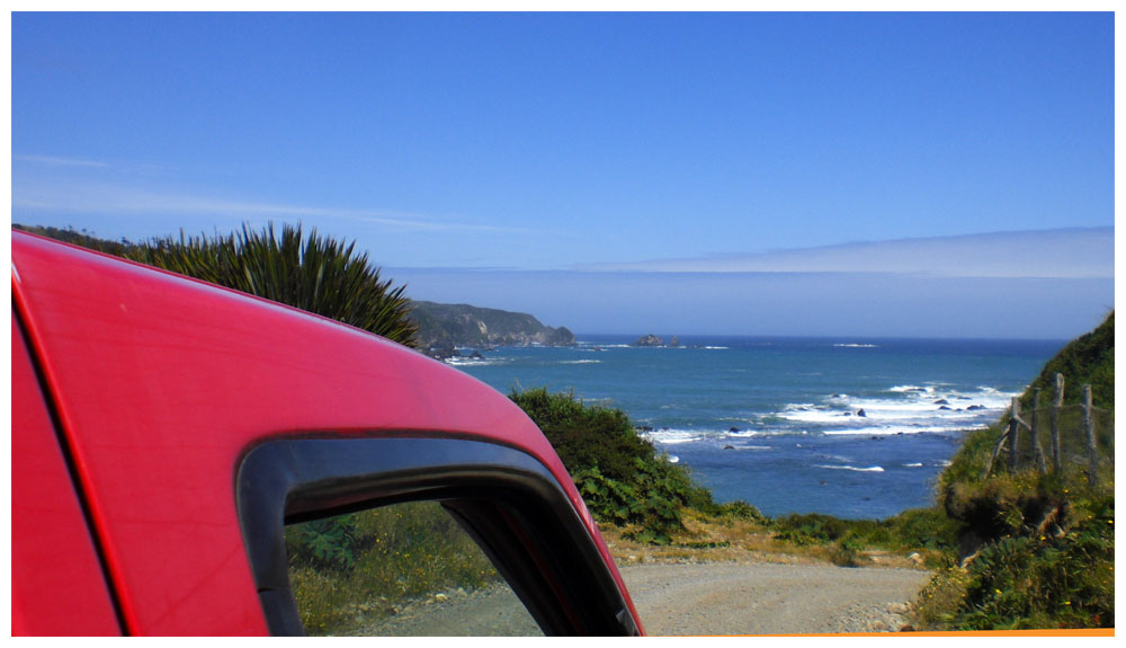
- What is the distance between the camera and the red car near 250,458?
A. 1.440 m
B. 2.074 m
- A.
